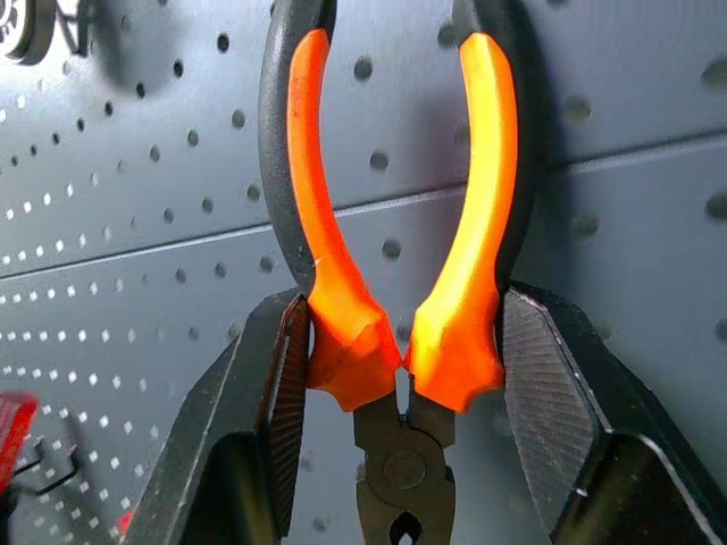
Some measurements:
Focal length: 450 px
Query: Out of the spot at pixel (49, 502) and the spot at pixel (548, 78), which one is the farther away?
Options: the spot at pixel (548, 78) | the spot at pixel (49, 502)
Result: the spot at pixel (49, 502)
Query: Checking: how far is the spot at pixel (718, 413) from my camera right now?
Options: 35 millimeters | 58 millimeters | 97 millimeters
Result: 97 millimeters
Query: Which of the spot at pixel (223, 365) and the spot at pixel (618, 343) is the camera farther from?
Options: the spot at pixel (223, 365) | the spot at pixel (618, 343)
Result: the spot at pixel (618, 343)
